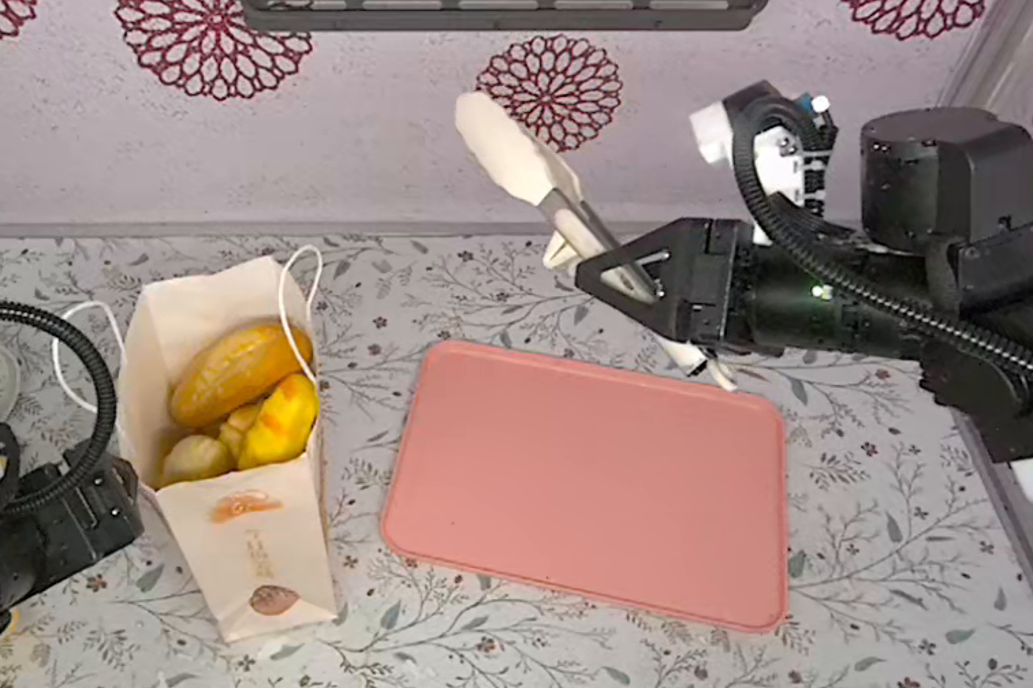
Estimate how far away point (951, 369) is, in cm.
44.1
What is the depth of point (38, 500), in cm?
59.2
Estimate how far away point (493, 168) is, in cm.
63.9
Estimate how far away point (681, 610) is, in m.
0.923
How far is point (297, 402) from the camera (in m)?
0.792
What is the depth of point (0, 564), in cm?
54.6
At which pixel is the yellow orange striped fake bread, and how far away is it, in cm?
(288, 415), 79.5 cm
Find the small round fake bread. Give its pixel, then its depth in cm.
(194, 456), 80.7 cm
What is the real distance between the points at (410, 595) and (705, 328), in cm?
51.1
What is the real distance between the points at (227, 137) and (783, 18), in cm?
62.1
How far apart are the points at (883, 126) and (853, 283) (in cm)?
8.5
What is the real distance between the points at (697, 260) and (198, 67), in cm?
72.2
